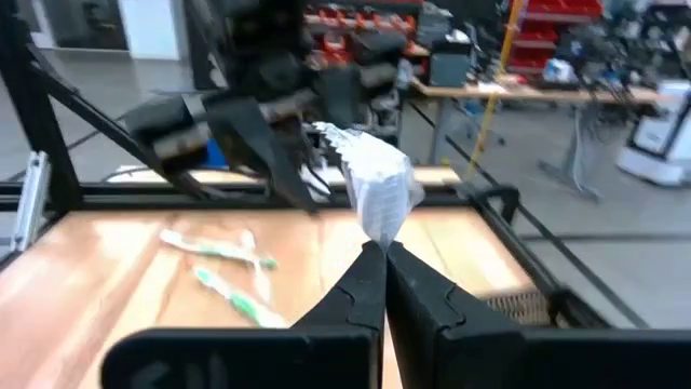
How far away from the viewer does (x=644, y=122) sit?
2.913 meters

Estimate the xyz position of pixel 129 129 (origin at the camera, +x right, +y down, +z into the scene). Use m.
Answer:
(-0.120, -0.037, 0.190)

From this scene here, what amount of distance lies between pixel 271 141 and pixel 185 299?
1.034 ft

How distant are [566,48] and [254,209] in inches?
194.29

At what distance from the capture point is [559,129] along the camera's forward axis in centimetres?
416.1

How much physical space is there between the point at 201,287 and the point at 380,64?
36.1cm

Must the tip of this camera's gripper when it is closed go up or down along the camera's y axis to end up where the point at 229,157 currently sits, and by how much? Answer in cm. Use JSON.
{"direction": "up", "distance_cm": 4.3}

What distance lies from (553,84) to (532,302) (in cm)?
235.7

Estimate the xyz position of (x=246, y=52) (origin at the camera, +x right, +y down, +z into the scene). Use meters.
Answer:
(-0.061, -0.088, 0.212)

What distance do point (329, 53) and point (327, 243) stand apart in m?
1.781

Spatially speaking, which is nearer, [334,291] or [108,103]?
[334,291]

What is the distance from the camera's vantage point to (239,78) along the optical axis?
0.215m

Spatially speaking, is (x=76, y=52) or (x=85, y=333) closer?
(x=85, y=333)

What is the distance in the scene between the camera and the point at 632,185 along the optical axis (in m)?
2.888

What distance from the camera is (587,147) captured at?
8.851ft

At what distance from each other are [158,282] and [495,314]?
19.05 inches

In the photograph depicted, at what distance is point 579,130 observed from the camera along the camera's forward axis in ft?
8.617

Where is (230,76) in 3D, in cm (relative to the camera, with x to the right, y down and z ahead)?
(-7.2, -7.4, 21.4)

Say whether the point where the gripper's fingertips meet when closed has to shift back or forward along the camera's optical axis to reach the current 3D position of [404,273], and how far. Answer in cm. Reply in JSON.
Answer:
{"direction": "back", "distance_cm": 2.8}

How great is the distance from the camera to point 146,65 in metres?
4.994

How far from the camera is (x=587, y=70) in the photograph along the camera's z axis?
2611 mm

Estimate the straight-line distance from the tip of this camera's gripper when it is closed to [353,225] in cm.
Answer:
48.8

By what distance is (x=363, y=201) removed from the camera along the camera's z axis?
0.106 meters

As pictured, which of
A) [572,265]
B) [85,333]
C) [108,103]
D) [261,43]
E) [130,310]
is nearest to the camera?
[261,43]

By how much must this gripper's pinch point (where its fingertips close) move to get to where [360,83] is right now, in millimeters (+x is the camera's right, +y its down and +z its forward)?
(-2, -92, 119)

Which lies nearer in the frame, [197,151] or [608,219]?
[197,151]

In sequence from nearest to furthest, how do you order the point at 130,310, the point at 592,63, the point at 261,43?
the point at 261,43 < the point at 130,310 < the point at 592,63
